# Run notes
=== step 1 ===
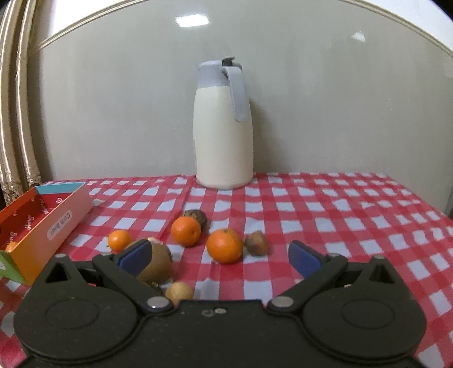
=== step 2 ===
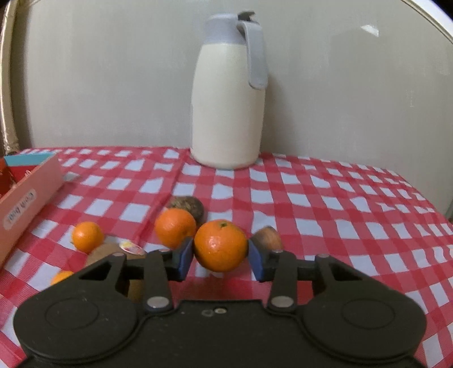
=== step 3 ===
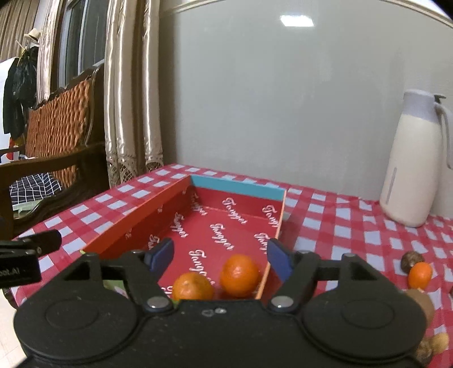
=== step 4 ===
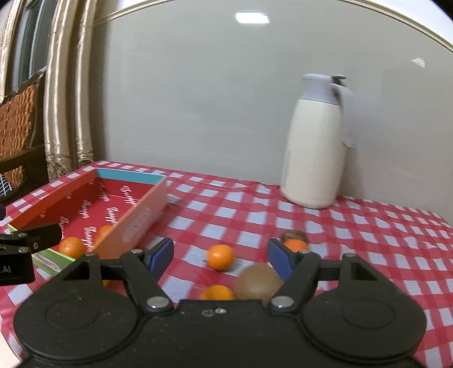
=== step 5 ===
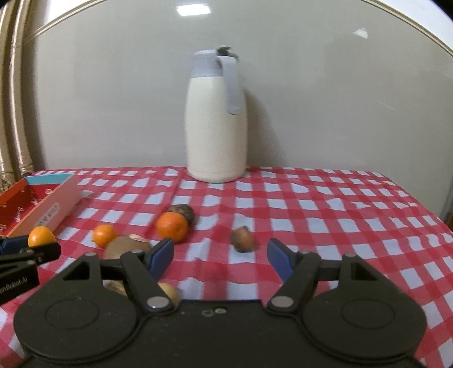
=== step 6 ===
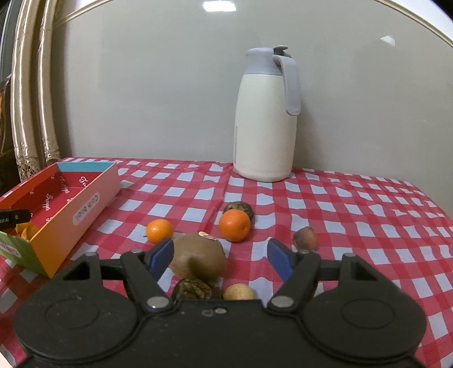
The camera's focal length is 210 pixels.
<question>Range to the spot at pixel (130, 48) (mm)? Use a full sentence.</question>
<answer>Measured from the camera, the spot at pixel (130, 48) is 453 mm away.</answer>
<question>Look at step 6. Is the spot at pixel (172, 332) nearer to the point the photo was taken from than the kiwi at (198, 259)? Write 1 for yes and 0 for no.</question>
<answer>1</answer>
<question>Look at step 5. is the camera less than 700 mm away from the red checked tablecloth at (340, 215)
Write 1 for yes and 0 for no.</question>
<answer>1</answer>
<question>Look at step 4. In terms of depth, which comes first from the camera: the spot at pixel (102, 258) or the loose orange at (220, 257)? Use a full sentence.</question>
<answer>Checking the spot at pixel (102, 258) against the loose orange at (220, 257), the one with less depth is the spot at pixel (102, 258).</answer>
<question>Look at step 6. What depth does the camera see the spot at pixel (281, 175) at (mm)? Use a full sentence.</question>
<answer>The camera sees the spot at pixel (281, 175) at a depth of 411 mm.</answer>
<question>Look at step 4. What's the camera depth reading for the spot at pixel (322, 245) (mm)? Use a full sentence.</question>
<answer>The camera sees the spot at pixel (322, 245) at a depth of 287 mm.</answer>
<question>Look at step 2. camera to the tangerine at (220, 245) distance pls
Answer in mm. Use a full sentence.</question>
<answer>Looking through the camera, the tangerine at (220, 245) is about 121 mm away.</answer>
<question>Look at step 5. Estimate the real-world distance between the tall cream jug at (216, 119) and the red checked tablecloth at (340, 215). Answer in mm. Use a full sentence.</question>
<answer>The 3D distance between the tall cream jug at (216, 119) and the red checked tablecloth at (340, 215) comes to 273 mm.</answer>
